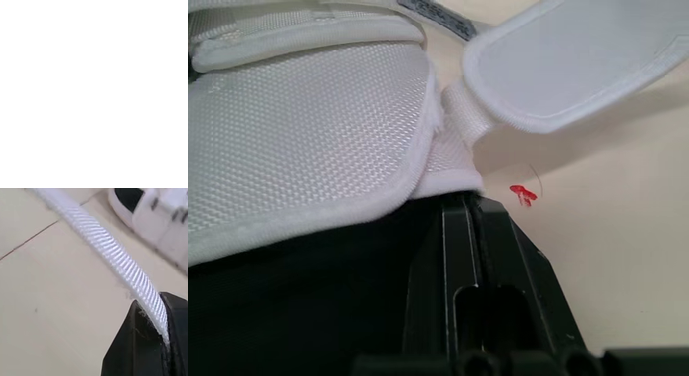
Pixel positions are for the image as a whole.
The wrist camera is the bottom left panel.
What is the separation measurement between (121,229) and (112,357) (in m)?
0.28

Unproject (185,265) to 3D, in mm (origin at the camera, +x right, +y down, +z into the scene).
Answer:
(115, -21, 324)

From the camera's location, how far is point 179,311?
7.0cm

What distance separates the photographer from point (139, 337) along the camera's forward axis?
66 mm

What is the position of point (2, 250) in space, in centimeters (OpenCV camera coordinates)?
(-7.0, -2.4, 21.7)

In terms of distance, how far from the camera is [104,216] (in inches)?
12.83

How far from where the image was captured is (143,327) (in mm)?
68

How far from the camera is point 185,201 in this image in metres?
0.31

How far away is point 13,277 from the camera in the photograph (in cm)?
20.4

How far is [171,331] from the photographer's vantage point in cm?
6.6

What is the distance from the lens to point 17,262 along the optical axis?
0.706 ft

